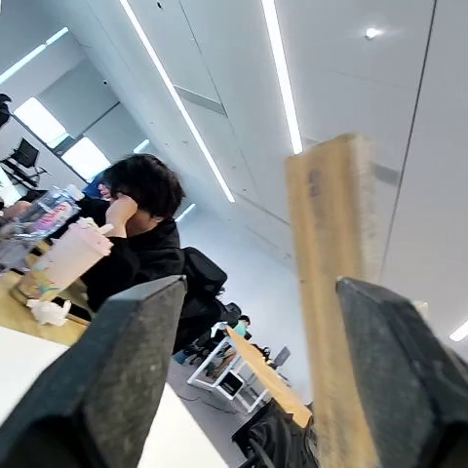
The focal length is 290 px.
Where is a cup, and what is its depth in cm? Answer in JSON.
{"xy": [82, 246], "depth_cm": 59.1}
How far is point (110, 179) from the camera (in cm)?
87.7
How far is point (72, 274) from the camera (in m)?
0.59
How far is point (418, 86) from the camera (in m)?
1.82
